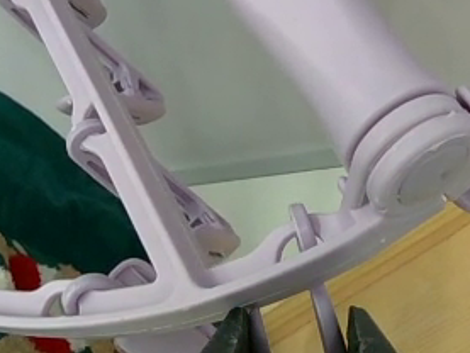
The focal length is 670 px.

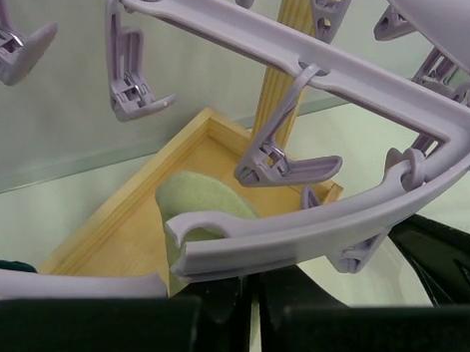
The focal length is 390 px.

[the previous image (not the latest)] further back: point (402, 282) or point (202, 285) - Point (402, 282)
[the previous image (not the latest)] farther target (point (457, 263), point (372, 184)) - Point (457, 263)
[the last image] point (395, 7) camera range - 14.8 cm
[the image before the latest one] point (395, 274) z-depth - 53.9 cm
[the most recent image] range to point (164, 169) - 54.5 cm
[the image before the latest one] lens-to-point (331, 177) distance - 64.5 cm
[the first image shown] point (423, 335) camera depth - 49.6 cm
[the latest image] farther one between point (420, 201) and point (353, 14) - Point (353, 14)
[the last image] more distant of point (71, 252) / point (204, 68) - Point (204, 68)
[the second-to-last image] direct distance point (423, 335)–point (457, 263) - 6.5 cm
